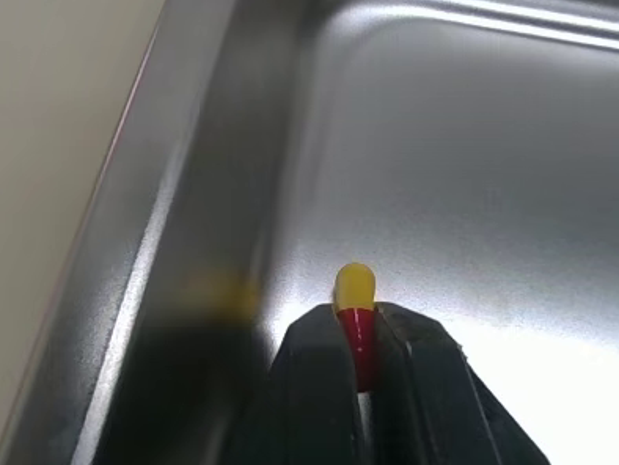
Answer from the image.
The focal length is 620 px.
Depth of point 362,297 from the viewer?
Options: 319mm | 103mm | 150mm | 219mm

103mm

Could you estimate how much farther point 344,16 is from the camera than point 142,236?
Options: 85mm | 47mm | 156mm

47mm

How much distance separates the camera from point 236,183?
Options: 105mm | 49mm

105mm

Where along the depth axis is point 451,299, counting from the camera?
Options: 110mm | 58mm

110mm

Estimate the real-world distance between point 142,236 and point 236,183.

22mm

Find the depth of point 304,280.
Options: 11mm | 51mm | 111mm | 24mm

111mm

